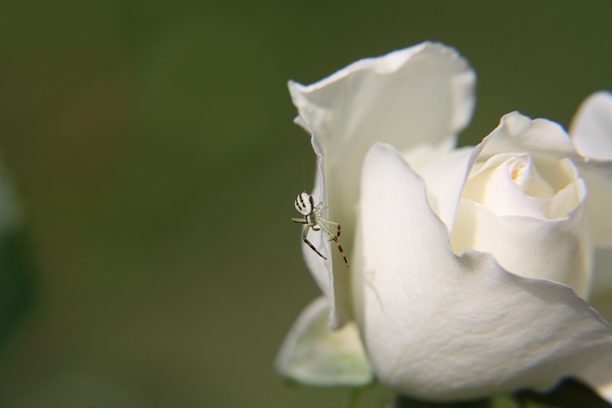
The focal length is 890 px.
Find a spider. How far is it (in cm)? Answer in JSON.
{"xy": [316, 222], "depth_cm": 14.5}
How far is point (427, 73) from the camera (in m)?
0.155
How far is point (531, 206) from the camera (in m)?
0.129
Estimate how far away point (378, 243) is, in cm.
13.9
